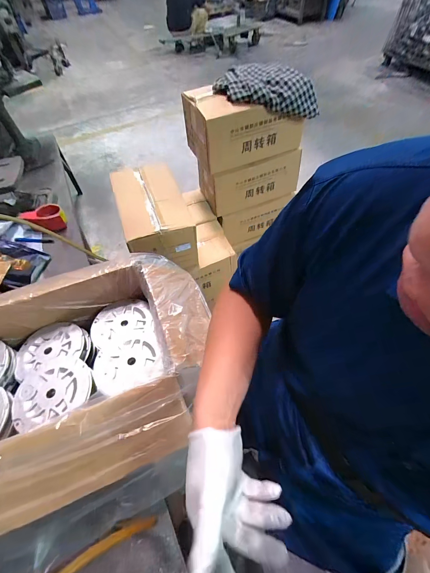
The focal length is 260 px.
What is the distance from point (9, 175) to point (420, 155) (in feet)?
4.616

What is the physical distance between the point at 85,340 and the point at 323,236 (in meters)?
0.525

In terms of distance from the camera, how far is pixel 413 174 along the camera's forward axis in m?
0.182

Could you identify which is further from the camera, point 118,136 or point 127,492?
point 118,136

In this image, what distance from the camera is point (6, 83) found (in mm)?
1353

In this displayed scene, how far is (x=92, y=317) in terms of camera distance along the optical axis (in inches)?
24.17

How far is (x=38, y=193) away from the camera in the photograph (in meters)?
1.332

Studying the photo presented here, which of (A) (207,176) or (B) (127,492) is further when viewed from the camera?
(A) (207,176)

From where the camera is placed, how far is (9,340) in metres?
0.559

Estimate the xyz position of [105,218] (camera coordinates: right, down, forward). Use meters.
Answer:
(-0.694, -0.428, 1.659)

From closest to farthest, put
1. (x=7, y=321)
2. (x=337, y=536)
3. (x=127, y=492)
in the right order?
(x=337, y=536), (x=127, y=492), (x=7, y=321)

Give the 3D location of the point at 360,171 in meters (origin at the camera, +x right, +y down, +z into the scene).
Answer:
(0.114, -0.090, 0.206)

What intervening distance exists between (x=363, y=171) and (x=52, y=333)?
61.4 centimetres

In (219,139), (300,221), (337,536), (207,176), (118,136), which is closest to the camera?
(300,221)

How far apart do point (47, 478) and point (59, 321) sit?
0.303 m

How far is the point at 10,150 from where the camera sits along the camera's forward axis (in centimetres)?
145.5

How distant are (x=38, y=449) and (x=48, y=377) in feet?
0.482

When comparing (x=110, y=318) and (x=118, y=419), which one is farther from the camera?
(x=110, y=318)

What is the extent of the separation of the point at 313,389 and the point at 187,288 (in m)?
0.342

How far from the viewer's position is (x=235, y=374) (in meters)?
0.350

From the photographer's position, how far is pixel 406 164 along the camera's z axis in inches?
7.30

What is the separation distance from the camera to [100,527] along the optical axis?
435mm

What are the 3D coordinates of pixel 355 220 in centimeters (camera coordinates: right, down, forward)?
(11.1, -5.2, 20.8)
